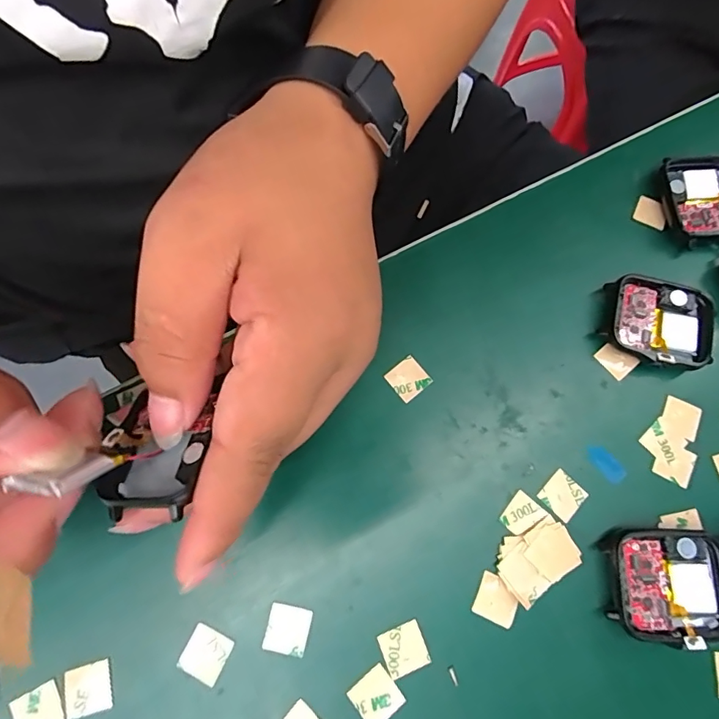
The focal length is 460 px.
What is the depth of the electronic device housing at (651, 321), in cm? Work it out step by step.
Endpoints: (603, 330), (714, 329)
Physical span ≈ 4.9 cm
Span in pixels = √((714 − 603)² + (330 − 329)²) = 111 px
Distance from the camera = focal length × physical span ÷ span in pixels = 460 × 4.9 ÷ 111 = 20.3 cm
